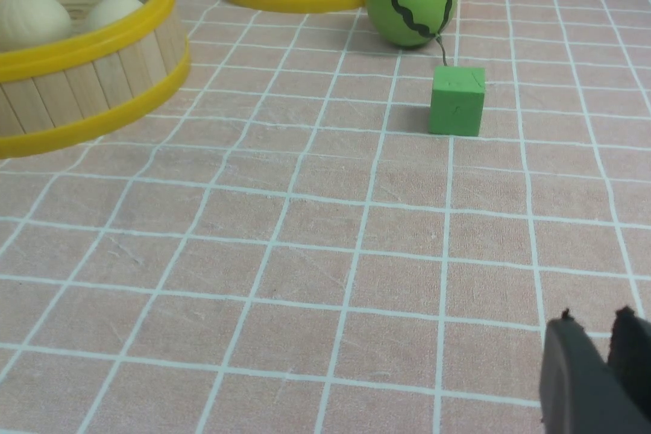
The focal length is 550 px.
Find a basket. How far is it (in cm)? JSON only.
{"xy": [72, 90], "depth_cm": 36.0}
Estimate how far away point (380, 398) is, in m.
0.24
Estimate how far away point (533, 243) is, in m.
0.30
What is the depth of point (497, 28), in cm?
50.5
